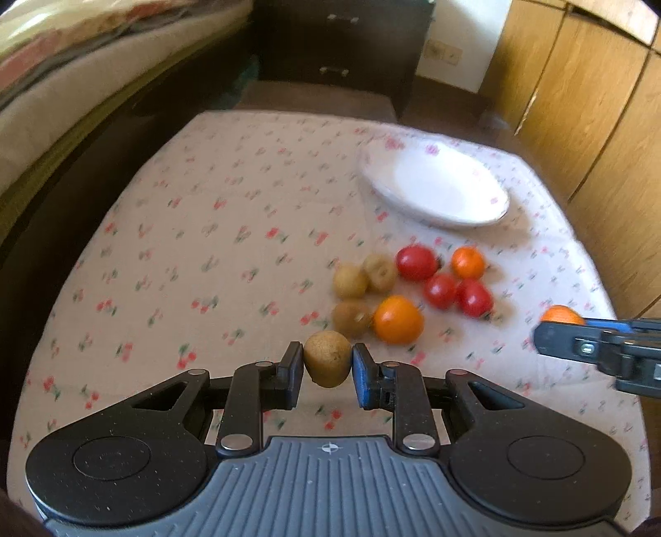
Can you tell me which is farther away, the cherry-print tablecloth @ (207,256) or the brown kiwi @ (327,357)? the cherry-print tablecloth
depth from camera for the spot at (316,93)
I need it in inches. 19.9 in
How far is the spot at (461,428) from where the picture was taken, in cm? 7.2 cm
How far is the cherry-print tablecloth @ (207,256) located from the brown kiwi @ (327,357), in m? 0.152 m
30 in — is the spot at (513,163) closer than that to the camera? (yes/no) yes
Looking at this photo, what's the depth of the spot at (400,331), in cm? 20.4 cm
